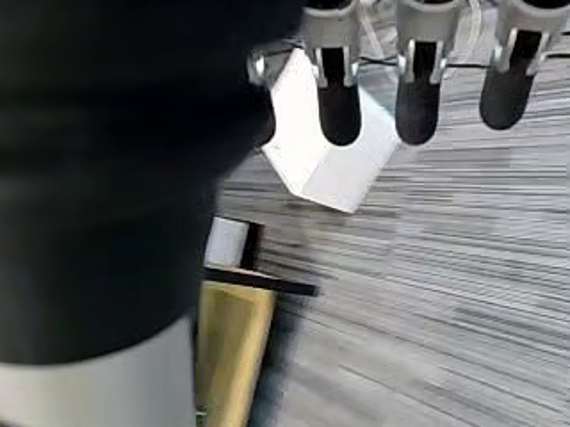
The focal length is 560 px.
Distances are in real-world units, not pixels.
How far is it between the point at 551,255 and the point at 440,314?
0.19 metres

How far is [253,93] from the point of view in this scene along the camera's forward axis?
6.3 cm

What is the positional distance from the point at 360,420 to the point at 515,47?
88.8 centimetres

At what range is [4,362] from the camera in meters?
0.06

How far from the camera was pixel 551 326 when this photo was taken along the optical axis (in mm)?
700

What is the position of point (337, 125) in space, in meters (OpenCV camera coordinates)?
(0.018, -0.029, 0.187)

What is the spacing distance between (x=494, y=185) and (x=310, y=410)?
1.754ft

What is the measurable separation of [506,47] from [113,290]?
0.12 meters

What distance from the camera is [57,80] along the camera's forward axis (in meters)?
0.05

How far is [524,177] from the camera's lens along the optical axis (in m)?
0.79

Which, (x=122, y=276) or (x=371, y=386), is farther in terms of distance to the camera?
(x=371, y=386)

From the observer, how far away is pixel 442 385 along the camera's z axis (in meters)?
0.81

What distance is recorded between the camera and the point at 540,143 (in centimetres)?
78.2

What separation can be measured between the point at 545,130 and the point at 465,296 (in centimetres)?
26.3

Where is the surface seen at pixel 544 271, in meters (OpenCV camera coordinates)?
(0.348, 0.077, 0.727)

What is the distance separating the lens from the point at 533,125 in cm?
79.9

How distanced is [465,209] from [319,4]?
30.95 inches

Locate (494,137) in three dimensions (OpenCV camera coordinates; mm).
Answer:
(324, -116, 852)

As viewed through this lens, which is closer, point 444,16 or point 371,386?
point 444,16

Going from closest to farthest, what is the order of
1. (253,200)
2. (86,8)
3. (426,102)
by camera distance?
(86,8) < (426,102) < (253,200)

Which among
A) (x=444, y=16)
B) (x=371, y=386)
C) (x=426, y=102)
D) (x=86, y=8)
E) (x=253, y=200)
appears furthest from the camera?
(x=253, y=200)

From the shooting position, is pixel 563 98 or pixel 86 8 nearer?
pixel 86 8

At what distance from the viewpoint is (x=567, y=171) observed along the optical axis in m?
0.74
